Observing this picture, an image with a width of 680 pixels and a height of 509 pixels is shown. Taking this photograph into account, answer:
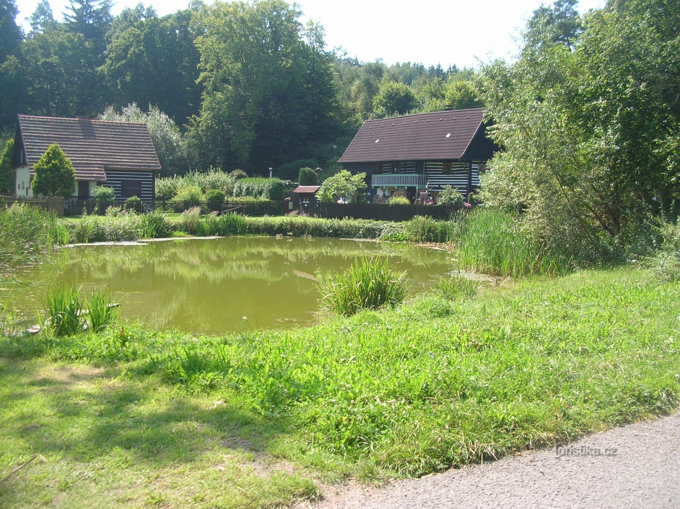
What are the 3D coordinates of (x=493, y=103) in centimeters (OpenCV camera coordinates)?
(480, -470, 1736)

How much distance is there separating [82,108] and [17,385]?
66389 millimetres

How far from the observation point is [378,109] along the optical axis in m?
69.9

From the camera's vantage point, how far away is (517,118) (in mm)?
14320

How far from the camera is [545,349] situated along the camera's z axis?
19.6 ft

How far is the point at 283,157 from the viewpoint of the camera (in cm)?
5931

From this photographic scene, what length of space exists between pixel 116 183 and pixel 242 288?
24183 millimetres

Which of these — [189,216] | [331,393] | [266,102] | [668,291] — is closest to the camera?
[331,393]

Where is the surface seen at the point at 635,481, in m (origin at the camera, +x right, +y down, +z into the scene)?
(1.92, 1.47, 3.60)

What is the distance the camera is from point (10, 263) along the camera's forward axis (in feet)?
45.0

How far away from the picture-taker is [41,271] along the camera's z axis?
48.5 ft

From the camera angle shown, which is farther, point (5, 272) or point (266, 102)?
point (266, 102)

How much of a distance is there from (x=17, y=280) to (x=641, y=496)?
12243mm

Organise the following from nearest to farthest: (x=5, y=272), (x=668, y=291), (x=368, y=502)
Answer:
1. (x=368, y=502)
2. (x=668, y=291)
3. (x=5, y=272)

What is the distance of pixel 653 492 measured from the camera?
346cm

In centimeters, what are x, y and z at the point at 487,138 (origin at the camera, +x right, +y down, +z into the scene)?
(942, -743, 3559)

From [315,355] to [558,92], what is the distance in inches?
461

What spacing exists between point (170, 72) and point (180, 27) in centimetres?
582

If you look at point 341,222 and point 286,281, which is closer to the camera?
point 286,281

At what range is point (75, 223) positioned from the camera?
2273cm

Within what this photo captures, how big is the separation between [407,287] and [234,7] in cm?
4999

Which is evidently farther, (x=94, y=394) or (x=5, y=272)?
(x=5, y=272)

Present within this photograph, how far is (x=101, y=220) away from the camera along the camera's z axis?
76.7ft
